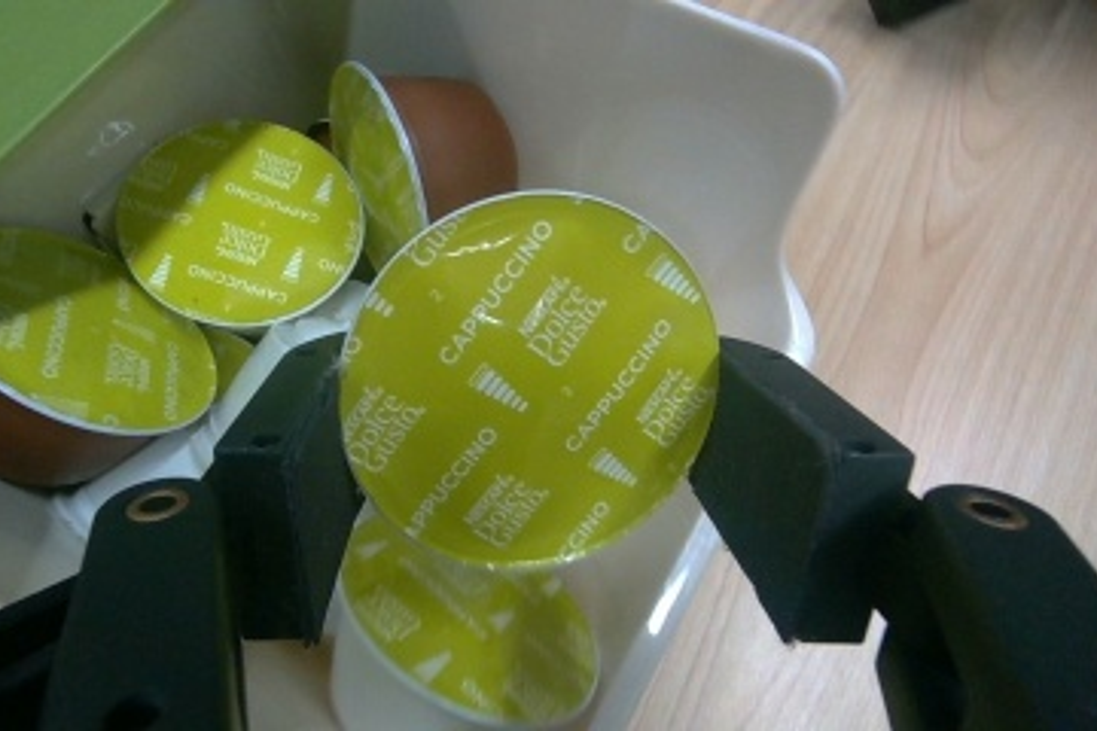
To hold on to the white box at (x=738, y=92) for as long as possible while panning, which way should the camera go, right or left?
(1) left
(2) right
2

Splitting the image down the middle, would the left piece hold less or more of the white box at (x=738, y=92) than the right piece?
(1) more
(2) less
2

